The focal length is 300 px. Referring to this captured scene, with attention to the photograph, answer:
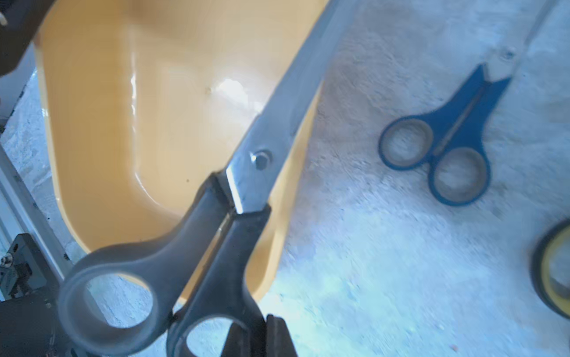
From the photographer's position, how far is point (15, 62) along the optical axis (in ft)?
0.432

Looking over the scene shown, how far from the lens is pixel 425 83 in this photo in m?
0.205

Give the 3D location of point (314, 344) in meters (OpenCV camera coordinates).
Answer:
(0.020, 0.110, 0.225)

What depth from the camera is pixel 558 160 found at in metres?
0.182

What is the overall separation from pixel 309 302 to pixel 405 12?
206 millimetres

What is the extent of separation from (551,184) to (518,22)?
0.305 feet

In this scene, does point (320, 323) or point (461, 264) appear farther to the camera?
point (320, 323)

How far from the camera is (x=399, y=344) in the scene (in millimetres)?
207

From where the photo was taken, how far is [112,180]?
9.13 inches

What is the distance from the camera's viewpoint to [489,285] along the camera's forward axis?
19.2cm

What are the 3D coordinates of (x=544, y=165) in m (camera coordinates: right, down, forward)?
(0.148, -0.008, 0.184)

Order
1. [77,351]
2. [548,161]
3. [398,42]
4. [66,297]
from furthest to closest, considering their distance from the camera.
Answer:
1. [77,351]
2. [398,42]
3. [548,161]
4. [66,297]

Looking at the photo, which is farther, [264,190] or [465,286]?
[465,286]

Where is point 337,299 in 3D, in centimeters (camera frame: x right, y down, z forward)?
(3.6, 7.9, 22.0)

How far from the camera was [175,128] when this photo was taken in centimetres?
22.8

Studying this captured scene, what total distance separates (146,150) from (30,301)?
206 millimetres

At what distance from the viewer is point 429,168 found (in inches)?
7.99

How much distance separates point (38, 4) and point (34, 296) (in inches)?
11.22

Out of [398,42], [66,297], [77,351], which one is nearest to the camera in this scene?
[66,297]

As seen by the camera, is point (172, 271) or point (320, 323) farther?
point (320, 323)

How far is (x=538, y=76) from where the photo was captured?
0.609 feet

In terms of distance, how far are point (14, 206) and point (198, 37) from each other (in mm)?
348

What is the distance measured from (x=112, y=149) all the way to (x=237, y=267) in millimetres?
193
